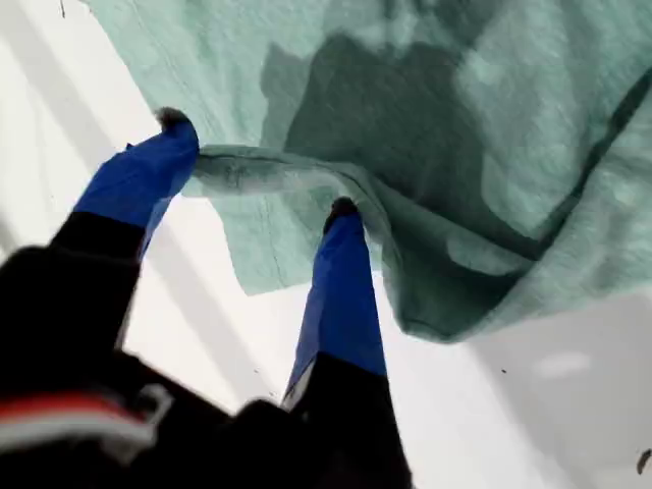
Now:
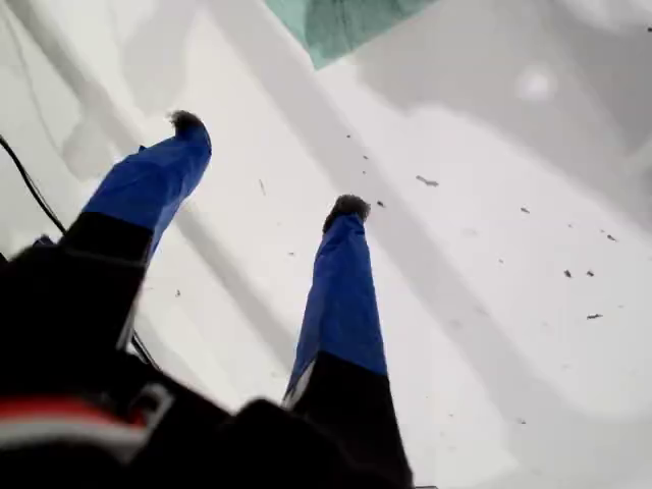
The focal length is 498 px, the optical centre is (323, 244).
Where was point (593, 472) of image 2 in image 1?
out of view
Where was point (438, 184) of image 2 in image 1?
hidden
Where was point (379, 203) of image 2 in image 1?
hidden
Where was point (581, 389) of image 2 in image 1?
out of view
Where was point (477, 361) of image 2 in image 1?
out of view
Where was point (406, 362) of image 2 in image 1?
out of view
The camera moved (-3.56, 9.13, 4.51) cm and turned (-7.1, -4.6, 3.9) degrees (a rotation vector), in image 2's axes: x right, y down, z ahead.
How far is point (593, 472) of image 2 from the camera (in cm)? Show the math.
Same point in image 1: out of view, so can't triangulate
Depth ≈ 27.7 cm
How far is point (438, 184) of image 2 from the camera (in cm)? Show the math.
Same point in image 1: hidden, so can't triangulate
Depth ≈ 23.1 cm
